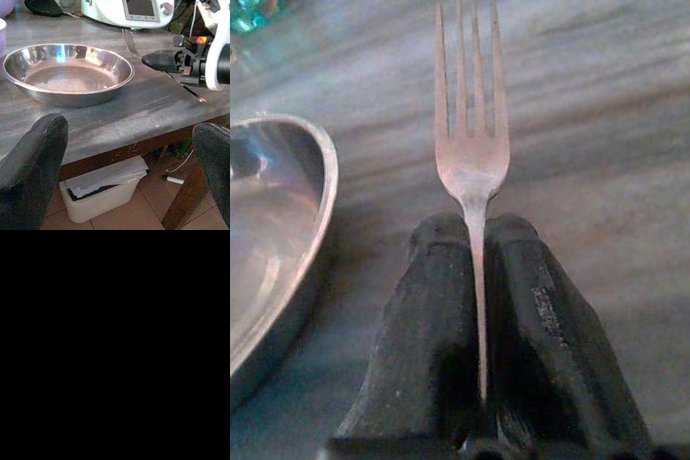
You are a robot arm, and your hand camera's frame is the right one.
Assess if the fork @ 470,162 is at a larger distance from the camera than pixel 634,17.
no

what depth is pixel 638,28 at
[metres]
approx. 0.166 m

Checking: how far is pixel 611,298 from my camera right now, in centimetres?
approx. 8.9 cm

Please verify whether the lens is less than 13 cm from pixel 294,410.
yes

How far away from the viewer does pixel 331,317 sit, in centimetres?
approx. 11.7 cm

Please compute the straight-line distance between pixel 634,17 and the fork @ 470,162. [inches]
approx. 4.5 in

